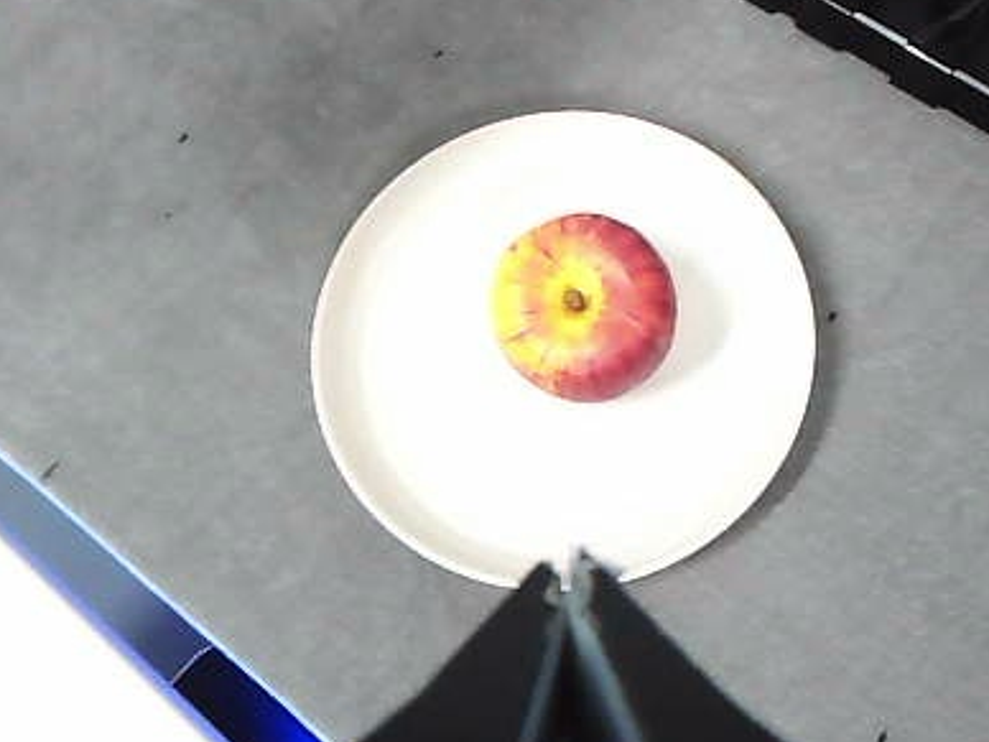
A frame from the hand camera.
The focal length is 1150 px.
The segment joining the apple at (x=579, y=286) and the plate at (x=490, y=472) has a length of 3.4 in.
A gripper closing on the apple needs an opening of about 2.7 in.
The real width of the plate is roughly 7.9 in.
